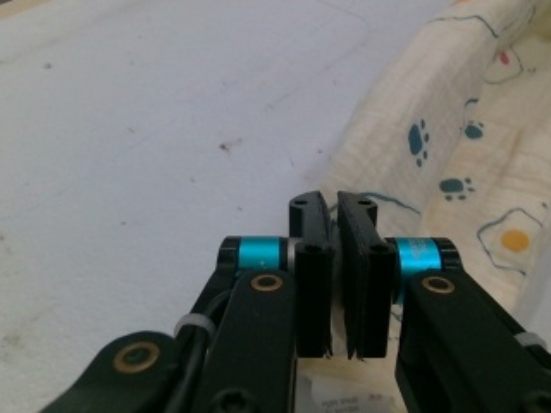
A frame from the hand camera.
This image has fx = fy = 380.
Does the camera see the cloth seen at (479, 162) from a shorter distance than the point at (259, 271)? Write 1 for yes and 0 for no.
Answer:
0
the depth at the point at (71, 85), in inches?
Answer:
~9.8 inches.
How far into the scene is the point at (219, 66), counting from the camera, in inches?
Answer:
~10.1 inches.
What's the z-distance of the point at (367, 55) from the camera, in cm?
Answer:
~25.6 centimetres.
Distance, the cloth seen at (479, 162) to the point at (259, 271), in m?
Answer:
~0.156 metres.
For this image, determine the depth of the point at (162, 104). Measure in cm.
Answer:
~23.3 centimetres.
